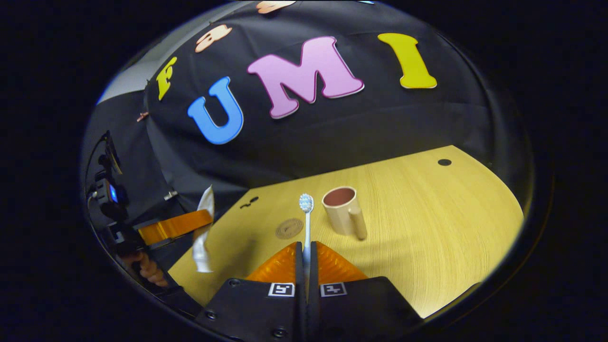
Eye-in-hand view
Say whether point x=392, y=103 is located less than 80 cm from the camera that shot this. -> Yes.
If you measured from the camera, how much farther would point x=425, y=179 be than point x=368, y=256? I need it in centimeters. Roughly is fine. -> 12 cm.
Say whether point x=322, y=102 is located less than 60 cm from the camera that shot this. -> Yes.
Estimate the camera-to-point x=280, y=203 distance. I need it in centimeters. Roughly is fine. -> 60 cm.
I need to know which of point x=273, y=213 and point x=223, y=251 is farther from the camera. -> Point x=273, y=213.
